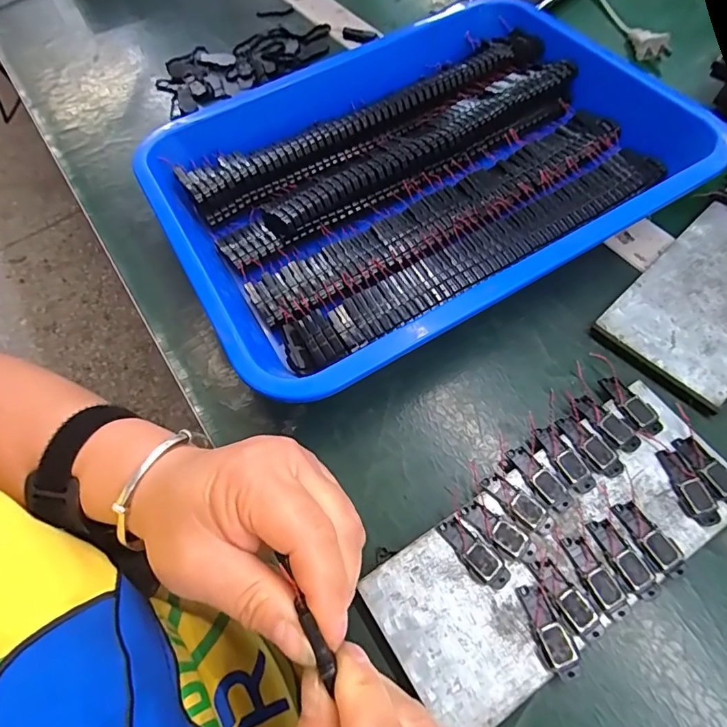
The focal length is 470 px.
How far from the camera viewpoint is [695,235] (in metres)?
0.32

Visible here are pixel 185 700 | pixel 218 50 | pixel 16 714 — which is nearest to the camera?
pixel 16 714

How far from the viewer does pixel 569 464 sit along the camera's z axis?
25.4cm

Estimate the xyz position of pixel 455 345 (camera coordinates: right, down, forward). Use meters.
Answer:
(0.059, -0.012, 0.303)

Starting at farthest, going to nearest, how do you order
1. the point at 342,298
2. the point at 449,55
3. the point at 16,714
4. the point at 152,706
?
1. the point at 449,55
2. the point at 342,298
3. the point at 152,706
4. the point at 16,714

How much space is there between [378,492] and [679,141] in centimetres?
32.1

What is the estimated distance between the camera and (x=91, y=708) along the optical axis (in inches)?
7.29

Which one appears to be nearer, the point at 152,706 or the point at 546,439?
the point at 152,706

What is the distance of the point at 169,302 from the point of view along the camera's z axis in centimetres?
72.2

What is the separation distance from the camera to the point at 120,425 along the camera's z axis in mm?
249

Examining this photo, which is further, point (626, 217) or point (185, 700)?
point (626, 217)

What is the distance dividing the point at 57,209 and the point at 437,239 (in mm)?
1691

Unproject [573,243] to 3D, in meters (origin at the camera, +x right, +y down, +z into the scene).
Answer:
(0.125, -0.072, 0.279)

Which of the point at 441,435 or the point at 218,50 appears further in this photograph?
the point at 218,50

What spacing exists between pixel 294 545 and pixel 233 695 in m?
0.14

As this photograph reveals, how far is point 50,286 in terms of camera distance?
4.639 feet

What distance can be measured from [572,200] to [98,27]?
0.57m

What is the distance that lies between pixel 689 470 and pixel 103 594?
0.962 feet

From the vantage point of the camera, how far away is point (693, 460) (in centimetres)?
25.4

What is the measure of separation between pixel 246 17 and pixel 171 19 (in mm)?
83

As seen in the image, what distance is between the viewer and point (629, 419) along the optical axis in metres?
0.27

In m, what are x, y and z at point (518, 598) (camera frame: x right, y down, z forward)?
(0.074, 0.112, 0.231)

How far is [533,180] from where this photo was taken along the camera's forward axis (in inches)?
13.52
